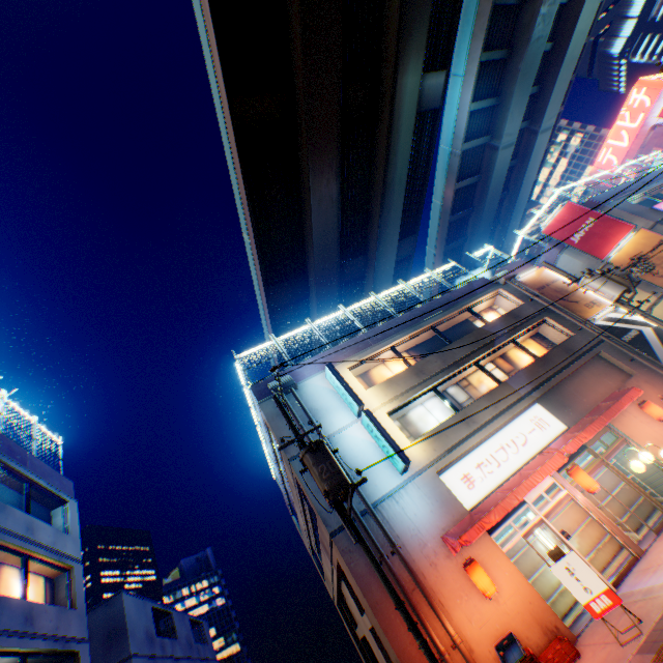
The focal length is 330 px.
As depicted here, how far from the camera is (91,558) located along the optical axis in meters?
64.0

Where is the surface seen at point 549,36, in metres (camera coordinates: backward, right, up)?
(-27.41, 18.03, 24.37)

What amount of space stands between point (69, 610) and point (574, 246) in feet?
106

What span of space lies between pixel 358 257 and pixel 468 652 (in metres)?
28.3

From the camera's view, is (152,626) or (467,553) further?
(152,626)

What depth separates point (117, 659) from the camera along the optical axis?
1612 cm

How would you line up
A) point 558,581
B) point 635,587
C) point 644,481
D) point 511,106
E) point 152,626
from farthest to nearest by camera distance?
1. point 511,106
2. point 152,626
3. point 644,481
4. point 558,581
5. point 635,587

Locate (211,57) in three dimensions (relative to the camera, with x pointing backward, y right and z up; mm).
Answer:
(-18578, -6706, 15356)

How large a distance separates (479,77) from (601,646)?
33.9 m

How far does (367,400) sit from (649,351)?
46.3 feet

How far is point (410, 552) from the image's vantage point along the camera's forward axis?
1055cm

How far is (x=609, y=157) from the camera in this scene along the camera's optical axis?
5878 cm

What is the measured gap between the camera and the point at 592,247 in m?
21.6

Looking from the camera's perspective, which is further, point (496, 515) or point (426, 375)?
point (426, 375)

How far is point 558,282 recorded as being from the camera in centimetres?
2014

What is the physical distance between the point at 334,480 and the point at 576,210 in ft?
81.7

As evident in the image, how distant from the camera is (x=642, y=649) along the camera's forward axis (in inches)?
263

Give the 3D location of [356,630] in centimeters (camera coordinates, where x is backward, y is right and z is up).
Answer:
(-1911, 146, -1723)

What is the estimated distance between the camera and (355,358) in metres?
16.3

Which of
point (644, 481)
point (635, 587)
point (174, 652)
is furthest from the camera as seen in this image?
point (174, 652)

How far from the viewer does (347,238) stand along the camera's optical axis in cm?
3044

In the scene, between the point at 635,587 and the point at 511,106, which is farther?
the point at 511,106

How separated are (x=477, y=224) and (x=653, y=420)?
27.3 metres
